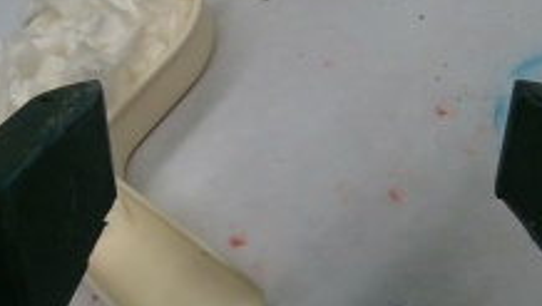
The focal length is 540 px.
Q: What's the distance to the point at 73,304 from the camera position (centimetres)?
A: 15.9
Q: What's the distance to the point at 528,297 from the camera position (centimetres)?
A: 12.1
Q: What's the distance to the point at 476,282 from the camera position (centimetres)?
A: 12.7
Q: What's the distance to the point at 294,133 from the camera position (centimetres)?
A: 16.7
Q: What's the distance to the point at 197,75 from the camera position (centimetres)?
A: 18.9
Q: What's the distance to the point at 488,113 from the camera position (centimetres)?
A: 14.9
